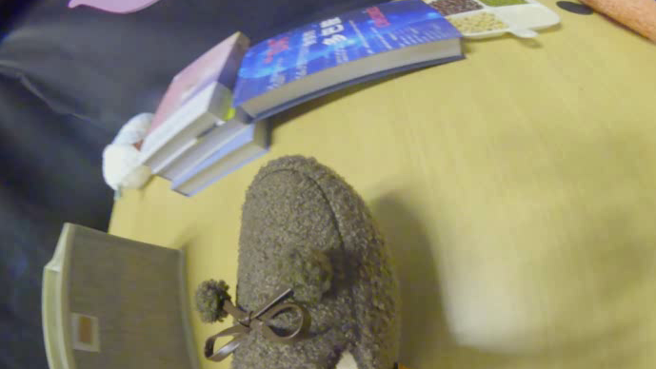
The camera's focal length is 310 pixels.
### What's the distance to pixel (614, 109) from the camera position? Reply in plain English.
It's about 191 millimeters away.

### Let me know the depth of pixel (132, 319). Reply in plain English.
I'd estimate 267 millimeters.

### need distance pixel (132, 319) to pixel (421, 58)
Reply in plain English.
Around 449 millimeters, point to point.

### Compute the norm of the vector from pixel (614, 109) to pixel (584, 70). Reply in plain English.
Approximately 67 millimeters.

### Quick one: depth of pixel (421, 58)? Reply in plain English.
About 312 millimeters from the camera.

### Which of pixel (611, 127) or pixel (584, 70) is the shorter distance from the camera? Reply in plain English.
Going with pixel (611, 127).

